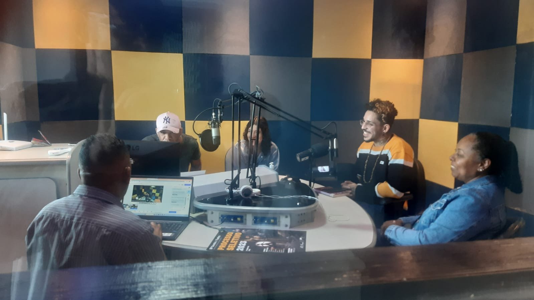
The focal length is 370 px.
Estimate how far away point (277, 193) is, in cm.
241.7
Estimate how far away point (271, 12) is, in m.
1.882
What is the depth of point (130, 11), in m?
1.643
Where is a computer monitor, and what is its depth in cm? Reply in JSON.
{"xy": [154, 158], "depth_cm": 227.2}
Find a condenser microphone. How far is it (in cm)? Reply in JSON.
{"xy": [211, 134], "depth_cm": 193.1}
